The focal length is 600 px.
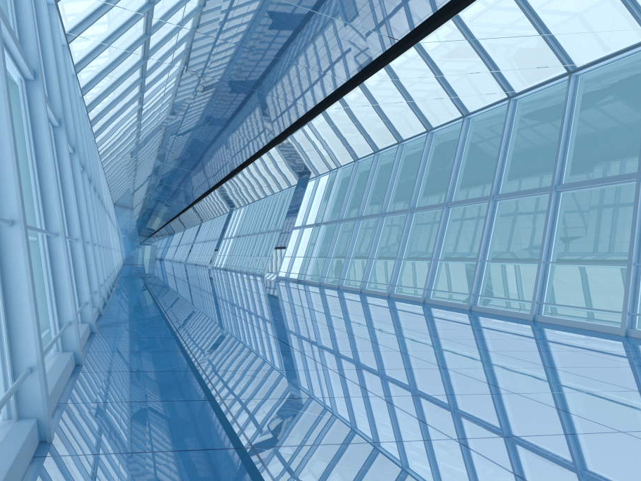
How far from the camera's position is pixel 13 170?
292 centimetres

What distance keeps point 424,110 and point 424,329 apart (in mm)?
6071

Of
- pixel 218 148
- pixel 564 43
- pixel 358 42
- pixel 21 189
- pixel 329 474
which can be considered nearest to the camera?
pixel 329 474

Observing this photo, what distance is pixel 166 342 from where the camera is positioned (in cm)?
636

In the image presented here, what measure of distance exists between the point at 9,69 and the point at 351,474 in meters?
47.3

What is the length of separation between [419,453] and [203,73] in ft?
28.3

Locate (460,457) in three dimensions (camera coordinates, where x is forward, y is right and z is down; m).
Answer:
(3.08, 0.62, 0.92)

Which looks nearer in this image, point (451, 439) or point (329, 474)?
point (329, 474)

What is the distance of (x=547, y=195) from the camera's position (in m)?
43.1

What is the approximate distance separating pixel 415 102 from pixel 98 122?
385 inches

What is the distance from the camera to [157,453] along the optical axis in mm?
2915

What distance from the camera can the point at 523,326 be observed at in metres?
9.64

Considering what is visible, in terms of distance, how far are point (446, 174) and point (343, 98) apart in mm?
30702

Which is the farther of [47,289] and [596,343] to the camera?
[47,289]

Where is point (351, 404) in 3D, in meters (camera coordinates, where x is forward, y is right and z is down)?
(4.02, 0.18, 0.94)

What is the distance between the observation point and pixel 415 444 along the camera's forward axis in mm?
3252

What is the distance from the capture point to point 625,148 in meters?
46.5

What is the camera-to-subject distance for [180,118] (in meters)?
14.2

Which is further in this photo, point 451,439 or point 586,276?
point 586,276

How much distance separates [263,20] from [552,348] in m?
5.18

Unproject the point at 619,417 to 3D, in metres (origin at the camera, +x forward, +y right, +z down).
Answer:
(4.01, 1.77, 0.99)

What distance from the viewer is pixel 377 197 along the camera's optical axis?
39136 mm

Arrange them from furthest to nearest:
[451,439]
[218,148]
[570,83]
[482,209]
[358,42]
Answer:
1. [482,209]
2. [218,148]
3. [570,83]
4. [358,42]
5. [451,439]
